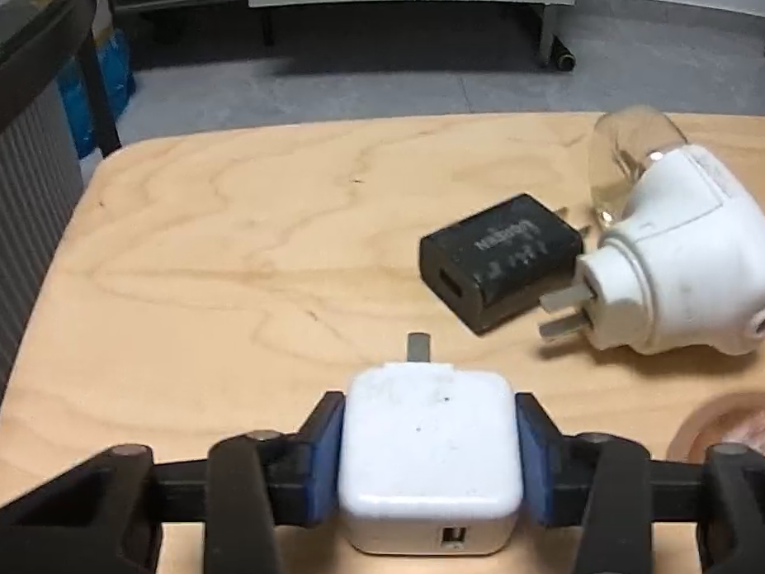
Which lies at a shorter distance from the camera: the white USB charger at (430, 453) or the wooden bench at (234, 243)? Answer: Should be the white USB charger.
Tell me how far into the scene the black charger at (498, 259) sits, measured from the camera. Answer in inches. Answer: It's about 7.7 inches away.
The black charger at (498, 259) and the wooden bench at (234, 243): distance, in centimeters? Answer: Around 10.5 centimeters.
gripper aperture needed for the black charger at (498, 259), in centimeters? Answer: Just about 5.1 centimeters.
